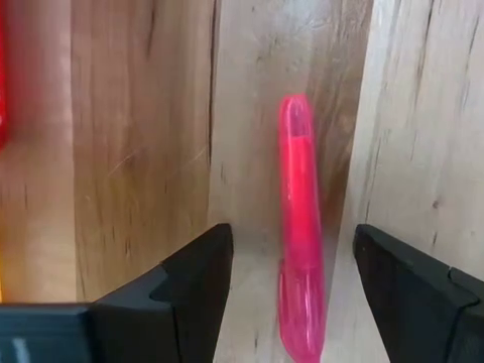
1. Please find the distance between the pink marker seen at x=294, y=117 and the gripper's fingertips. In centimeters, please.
Something like 5 cm.
